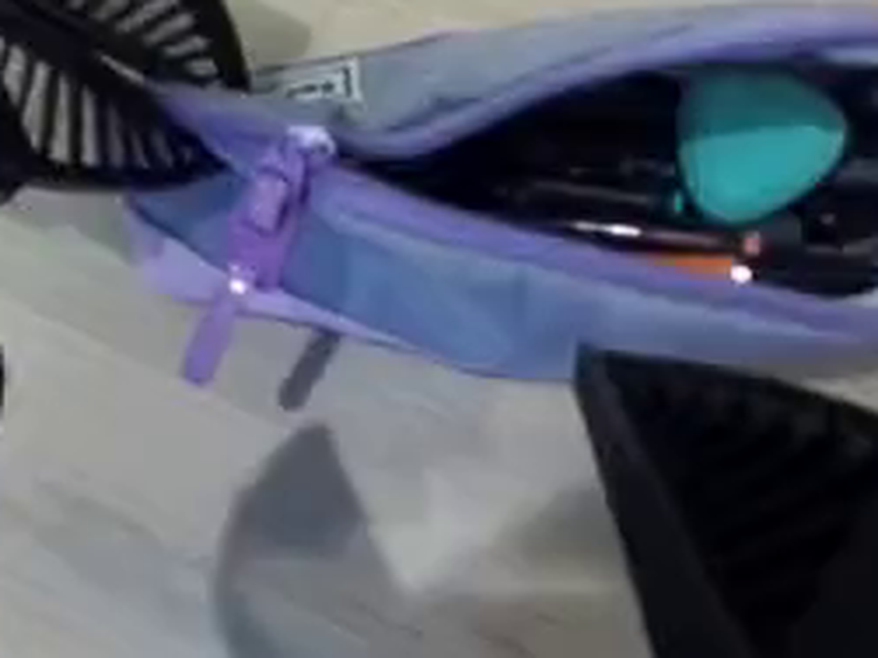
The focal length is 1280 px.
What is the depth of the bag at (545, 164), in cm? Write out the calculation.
Physical size ≈ 8.8 cm
Endpoints: (542, 24), (552, 381)
Size in the image = √((552 − 542)² + (381 − 24)²) = 357 px
Distance from the camera = focal length × physical size ÷ size in the image = 1280 × 8.8 ÷ 357 = 31.6 cm
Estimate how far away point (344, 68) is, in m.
0.339
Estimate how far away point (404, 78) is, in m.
0.320
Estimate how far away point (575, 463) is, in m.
0.368
